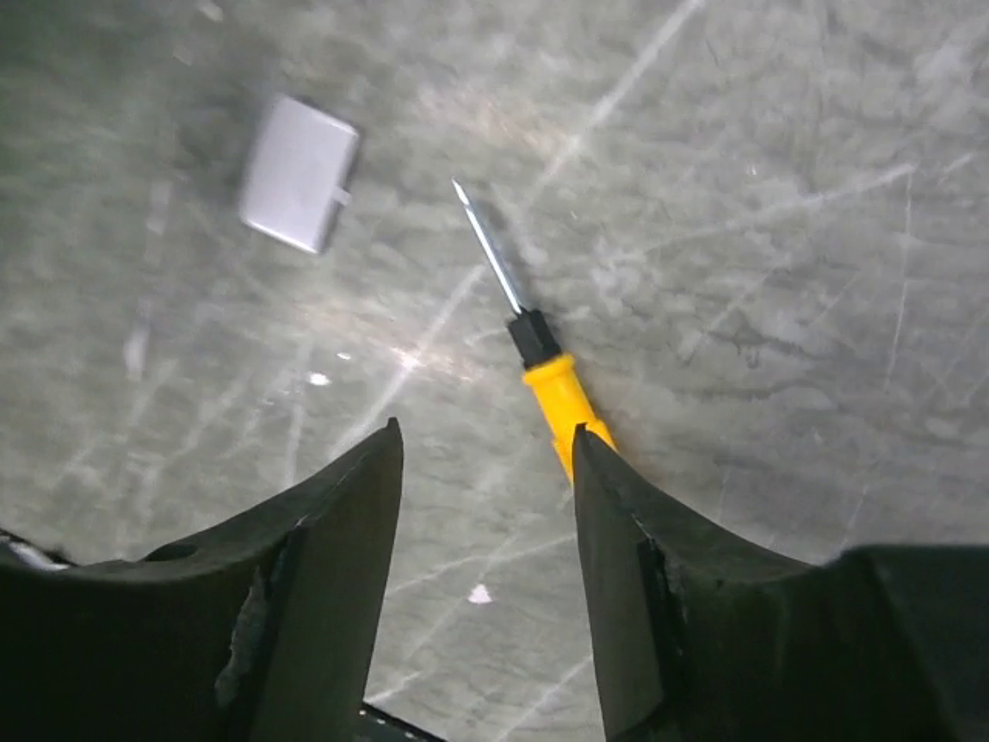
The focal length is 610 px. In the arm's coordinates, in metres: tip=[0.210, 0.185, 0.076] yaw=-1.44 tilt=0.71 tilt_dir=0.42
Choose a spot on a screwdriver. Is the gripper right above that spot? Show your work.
Screwdriver: pixel (550, 374)
Spot straight below the gripper: (534, 389)
Gap right in the picture: about 0.006 m
Gap up in the picture: about 0.005 m
Picture right, in the arm's axes = (cos(yaw), sin(yaw)) = (cos(-1.44), sin(-1.44)) = (0.130, -0.991)
Picture up, in the arm's axes = (-sin(yaw), cos(yaw)) = (0.991, 0.130)
Move = gap right * picture right + gap up * picture up = 0.006 * (0.130, -0.991) + 0.005 * (0.991, 0.130) = (0.006, -0.005) m
New position = tip + move = (0.210, 0.185) + (0.006, -0.005) = (0.216, 0.180) m
Distance to move = sqrt(0.006^2 + (-0.005)^2) = 0.008 m
Lined up (within 0.02 m)? 0.008 < 0.02, so yes
